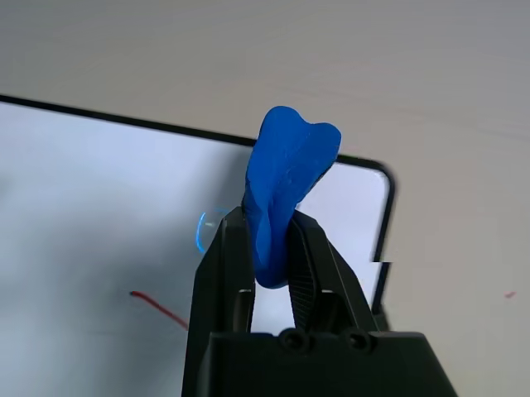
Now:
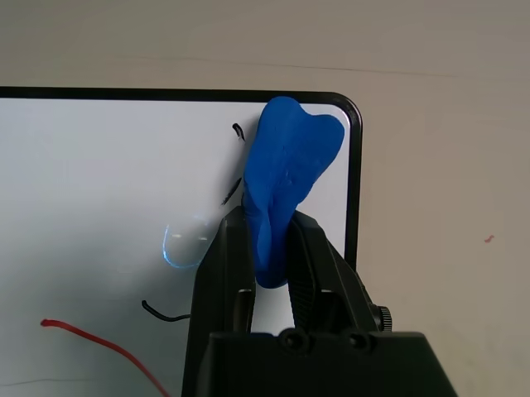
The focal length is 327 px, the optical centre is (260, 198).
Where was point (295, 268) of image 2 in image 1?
on the gripper
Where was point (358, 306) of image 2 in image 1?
on the gripper
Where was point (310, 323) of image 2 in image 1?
on the gripper
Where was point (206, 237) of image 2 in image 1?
hidden
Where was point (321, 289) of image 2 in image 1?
on the gripper
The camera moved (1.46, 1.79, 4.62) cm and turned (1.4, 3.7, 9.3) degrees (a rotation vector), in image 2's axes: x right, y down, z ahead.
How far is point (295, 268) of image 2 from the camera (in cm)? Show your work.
Same point in image 1: it moves with the camera, so can't triangulate
Depth by eye ≈ 11.3 cm
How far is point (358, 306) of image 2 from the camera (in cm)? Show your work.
Same point in image 1: it moves with the camera, so can't triangulate
Depth by eye ≈ 8.4 cm
